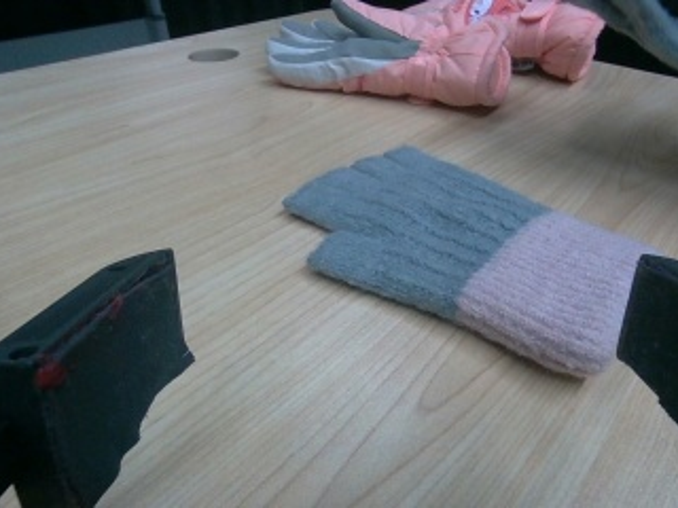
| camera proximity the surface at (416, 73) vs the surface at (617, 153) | the surface at (617, 153) |
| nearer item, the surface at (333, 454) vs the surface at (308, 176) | the surface at (333, 454) |
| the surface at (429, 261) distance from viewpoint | 184 mm |
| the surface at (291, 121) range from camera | 326 mm |
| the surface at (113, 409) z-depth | 73 mm |
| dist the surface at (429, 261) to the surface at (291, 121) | 185 mm |
